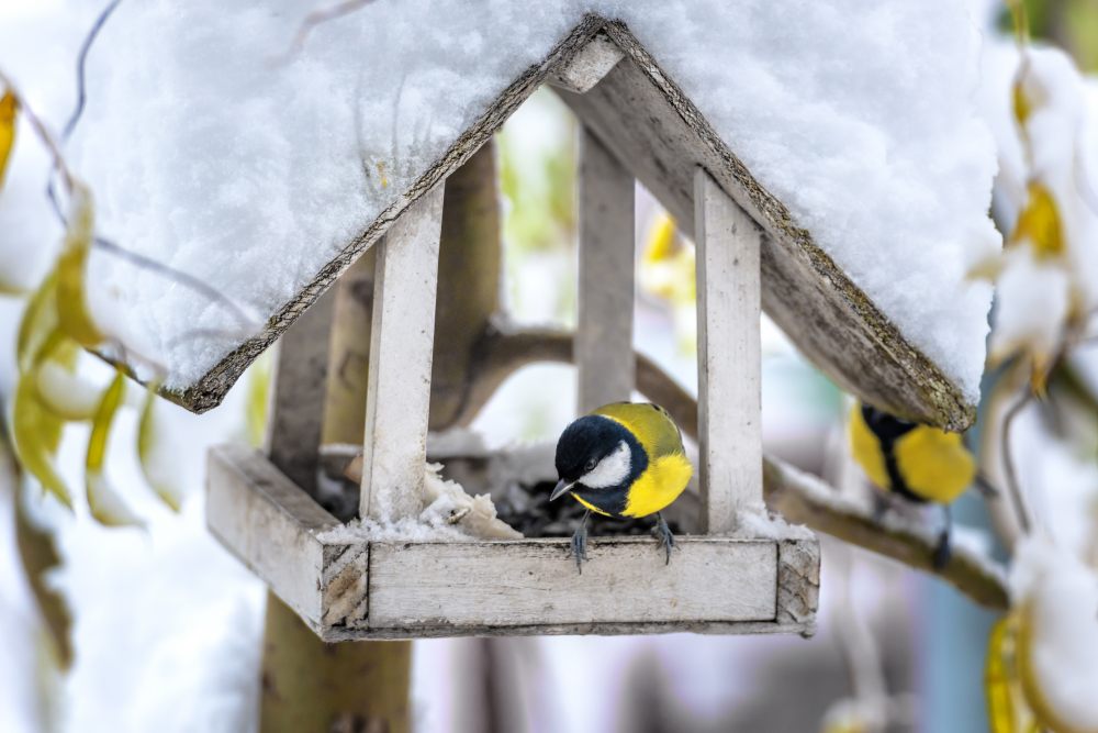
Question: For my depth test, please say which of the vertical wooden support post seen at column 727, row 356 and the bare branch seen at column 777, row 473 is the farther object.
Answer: Farther: the bare branch

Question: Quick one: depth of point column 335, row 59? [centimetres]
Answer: I'd say 95.9 cm.

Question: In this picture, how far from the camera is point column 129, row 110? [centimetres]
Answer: Approximately 97.8 cm.

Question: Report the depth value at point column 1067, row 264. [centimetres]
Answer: Approximately 106.3 cm.

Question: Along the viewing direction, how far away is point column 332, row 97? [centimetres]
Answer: 95.5 cm, roughly.

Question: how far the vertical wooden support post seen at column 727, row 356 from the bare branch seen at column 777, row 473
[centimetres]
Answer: The distance is about 34.0 cm.

